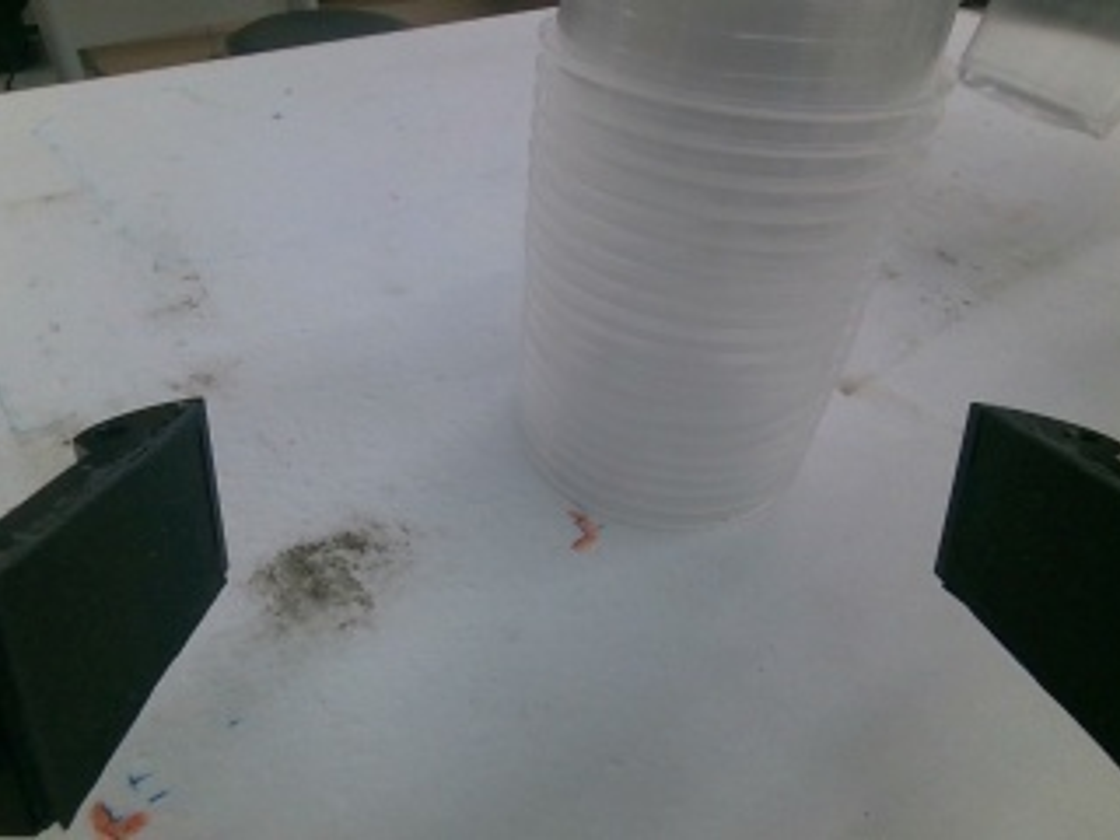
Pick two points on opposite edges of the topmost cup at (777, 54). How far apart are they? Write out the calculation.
Physical span ≈ 5.6 cm
Edges: (582, 54), (939, 54)
Span in pixels = 939 - 582 = 357 px
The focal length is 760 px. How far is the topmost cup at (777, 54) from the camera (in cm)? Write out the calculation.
Distance from the camera = focal length * physical span / span in pixels = 760 * 5.6 / 357 = 11.9 cm
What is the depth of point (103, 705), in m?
0.070
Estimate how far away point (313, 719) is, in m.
0.132
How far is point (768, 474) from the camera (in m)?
0.166
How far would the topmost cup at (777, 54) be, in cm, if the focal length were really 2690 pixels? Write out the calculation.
Distance from the camera = focal length * physical span / span in pixels = 2690 * 5.6 / 357 = 42.2 cm
